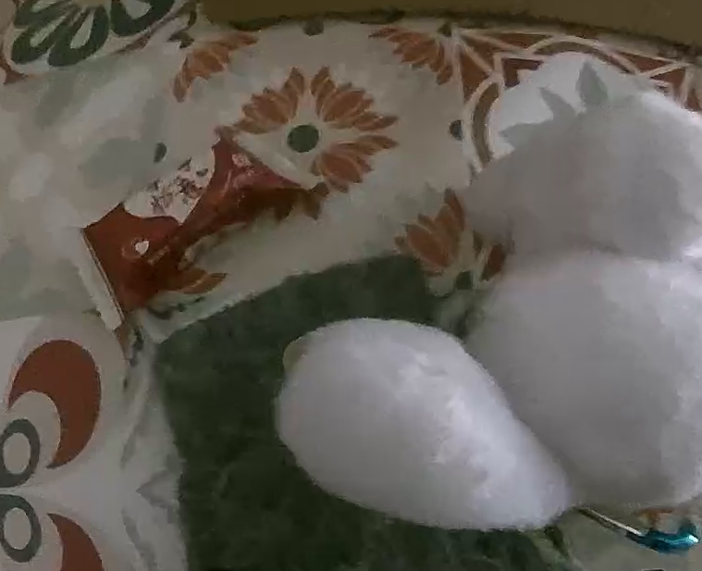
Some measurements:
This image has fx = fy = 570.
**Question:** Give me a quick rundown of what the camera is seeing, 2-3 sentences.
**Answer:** A patterned surface with orange flowers and a dark green patch fills most of the view, with a crumpled red and white wrapper lying on it at the upper left. Large, rounded, fluffy white shapes take up the right side and lower middle. A shiny blue-teal tip on a thin stem pokes out at the bottom right.

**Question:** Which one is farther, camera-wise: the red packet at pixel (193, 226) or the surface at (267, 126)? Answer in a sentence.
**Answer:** Ranking the red packet at pixel (193, 226) and the surface at (267, 126) by depth, the farther comes out as the surface at (267, 126).

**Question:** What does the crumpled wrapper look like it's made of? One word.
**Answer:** Plastic

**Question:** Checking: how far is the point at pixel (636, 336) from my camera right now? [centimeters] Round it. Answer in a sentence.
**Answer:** The point at pixel (636, 336) is at a depth of 9cm.

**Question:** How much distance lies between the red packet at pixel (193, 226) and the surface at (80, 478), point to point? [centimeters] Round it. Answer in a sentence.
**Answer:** Measured point to point, the red packet at pixel (193, 226) and the surface at (80, 478) are 7cm apart.

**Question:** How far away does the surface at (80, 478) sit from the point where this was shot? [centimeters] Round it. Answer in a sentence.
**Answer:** The depth of the surface at (80, 478) is 13cm.

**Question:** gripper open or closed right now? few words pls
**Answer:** Can't tell, no jaws clearly visible.

